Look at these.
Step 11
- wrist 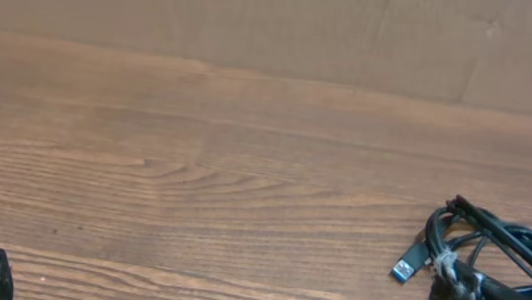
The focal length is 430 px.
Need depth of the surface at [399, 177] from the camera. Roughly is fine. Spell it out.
Forty-five centimetres
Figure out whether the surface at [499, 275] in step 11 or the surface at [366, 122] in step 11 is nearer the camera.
The surface at [499, 275] in step 11
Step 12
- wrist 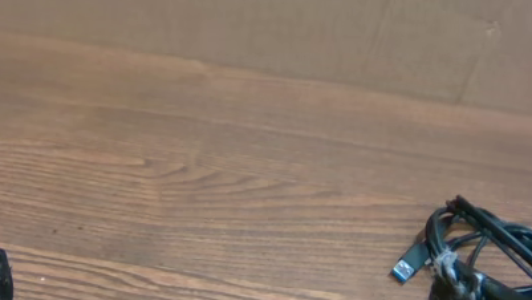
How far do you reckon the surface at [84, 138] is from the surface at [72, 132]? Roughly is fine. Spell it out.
Two centimetres
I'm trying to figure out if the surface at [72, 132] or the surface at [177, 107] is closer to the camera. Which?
The surface at [72, 132]
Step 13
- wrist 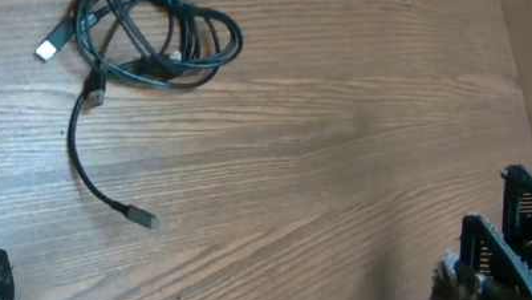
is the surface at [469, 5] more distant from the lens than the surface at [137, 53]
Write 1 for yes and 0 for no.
1
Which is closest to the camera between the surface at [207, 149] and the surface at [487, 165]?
The surface at [207, 149]
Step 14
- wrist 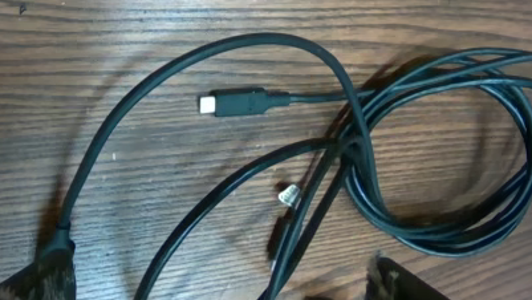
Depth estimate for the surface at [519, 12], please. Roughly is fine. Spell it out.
Twenty-four centimetres
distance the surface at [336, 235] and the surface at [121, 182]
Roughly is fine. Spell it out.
Twelve centimetres
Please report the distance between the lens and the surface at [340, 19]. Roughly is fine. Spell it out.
Twenty centimetres
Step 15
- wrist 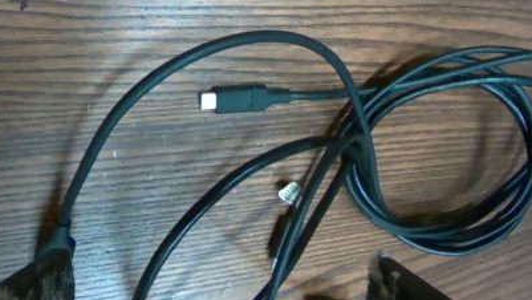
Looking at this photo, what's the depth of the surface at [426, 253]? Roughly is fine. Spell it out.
Twenty-seven centimetres
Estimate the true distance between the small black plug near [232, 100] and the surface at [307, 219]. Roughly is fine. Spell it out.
Eight centimetres
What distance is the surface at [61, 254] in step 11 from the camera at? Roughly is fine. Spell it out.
Twenty-nine centimetres
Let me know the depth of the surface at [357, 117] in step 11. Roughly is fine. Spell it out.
Fifty-four centimetres
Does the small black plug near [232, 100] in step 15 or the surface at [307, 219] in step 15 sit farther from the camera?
The surface at [307, 219] in step 15
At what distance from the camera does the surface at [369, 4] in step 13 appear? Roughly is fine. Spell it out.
Sixty-four centimetres
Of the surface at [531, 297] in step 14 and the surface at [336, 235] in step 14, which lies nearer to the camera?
The surface at [336, 235] in step 14
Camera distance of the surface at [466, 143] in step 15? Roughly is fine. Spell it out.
Twenty-six centimetres
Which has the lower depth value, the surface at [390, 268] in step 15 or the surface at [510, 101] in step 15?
The surface at [390, 268] in step 15
